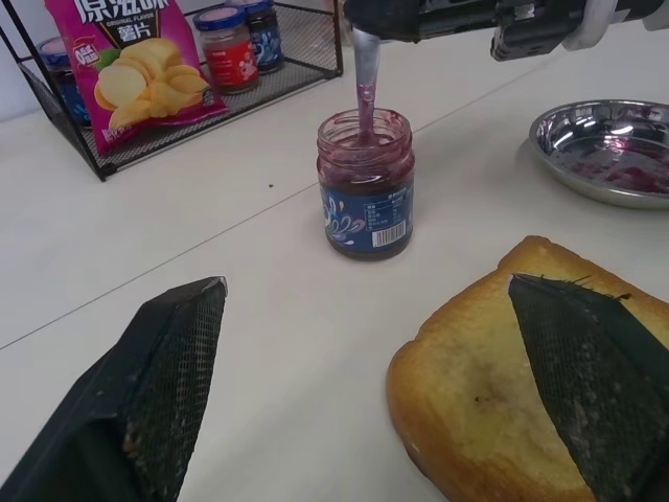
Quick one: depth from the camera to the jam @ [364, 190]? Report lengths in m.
Depth: 0.228 meters.

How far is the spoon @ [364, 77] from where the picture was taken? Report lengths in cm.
It's about 22.4 centimeters away.

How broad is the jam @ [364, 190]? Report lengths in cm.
Best guess: 5.3 centimeters.

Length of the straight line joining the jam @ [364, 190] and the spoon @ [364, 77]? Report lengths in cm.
My estimate is 6.1 centimeters.

